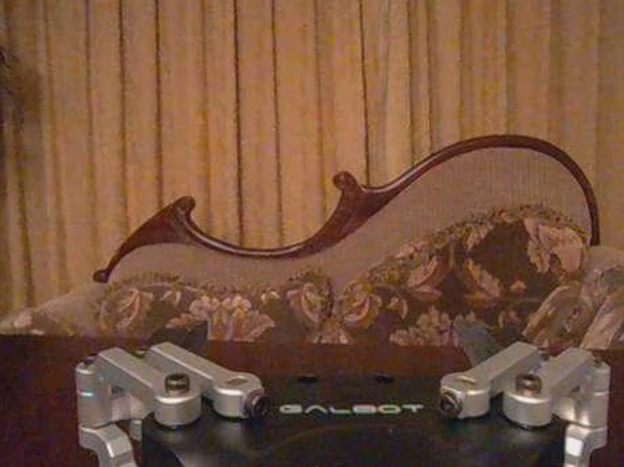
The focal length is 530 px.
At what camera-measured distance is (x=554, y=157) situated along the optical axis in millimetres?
1668

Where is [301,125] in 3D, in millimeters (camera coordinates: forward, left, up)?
(2275, 47, 473)

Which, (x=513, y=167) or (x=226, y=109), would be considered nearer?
(x=513, y=167)

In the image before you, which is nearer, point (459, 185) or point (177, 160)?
point (459, 185)

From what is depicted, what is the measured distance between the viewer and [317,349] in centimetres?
58.3

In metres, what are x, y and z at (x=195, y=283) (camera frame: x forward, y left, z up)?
(1.648, 0.365, -0.156)

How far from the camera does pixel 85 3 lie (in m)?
2.30

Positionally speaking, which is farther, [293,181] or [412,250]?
[293,181]

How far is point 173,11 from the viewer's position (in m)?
2.25

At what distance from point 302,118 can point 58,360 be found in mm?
1832

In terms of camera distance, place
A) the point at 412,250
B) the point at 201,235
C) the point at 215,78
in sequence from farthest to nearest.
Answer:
the point at 215,78 > the point at 201,235 > the point at 412,250

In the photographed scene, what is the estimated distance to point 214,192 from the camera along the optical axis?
2.37 metres

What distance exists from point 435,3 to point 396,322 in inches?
55.48

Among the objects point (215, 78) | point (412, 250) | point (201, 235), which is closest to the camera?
point (412, 250)

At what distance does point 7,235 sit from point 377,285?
1.90 m

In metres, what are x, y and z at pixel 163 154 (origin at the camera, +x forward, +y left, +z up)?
(2.364, 0.676, 0.358)

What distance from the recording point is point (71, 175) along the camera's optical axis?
242.2cm

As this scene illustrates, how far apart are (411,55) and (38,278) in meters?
2.00

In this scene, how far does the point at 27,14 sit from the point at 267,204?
4.637 ft

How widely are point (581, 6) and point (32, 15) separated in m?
2.39

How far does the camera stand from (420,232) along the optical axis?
1628 mm

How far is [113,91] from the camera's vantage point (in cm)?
234.1

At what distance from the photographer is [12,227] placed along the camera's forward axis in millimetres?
2464
